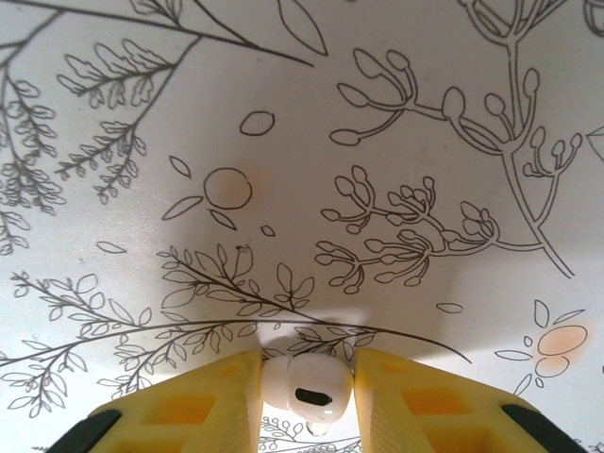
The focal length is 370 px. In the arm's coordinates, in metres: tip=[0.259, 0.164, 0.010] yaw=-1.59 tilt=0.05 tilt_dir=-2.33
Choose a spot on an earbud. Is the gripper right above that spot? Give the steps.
Earbud: pixel (309, 384)
Spot straight below the gripper: (309, 366)
Error right in the picture ≈ 0.000 m
Error up in the picture ≈ 0.002 m
Picture right, in the arm's axes = (cos(yaw), sin(yaw)) = (cos(-1.59), sin(-1.59)) = (-0.019, -1.000)
Picture up, in the arm's axes = (-sin(yaw), cos(yaw)) = (1.000, -0.019)
Move = error right * picture right + error up * picture up = 0.000 * (-0.019, -1.000) + 0.002 * (1.000, -0.019) = (0.002, 0.000) m
New position = tip + move = (0.259, 0.164) + (0.002, 0.000) = (0.261, 0.164) m
Length of the move = sqrt(0.002^2 + 0.000^2) = 0.002 m
Lined up (within 0.02 m)? 0.002 < 0.02, so yes
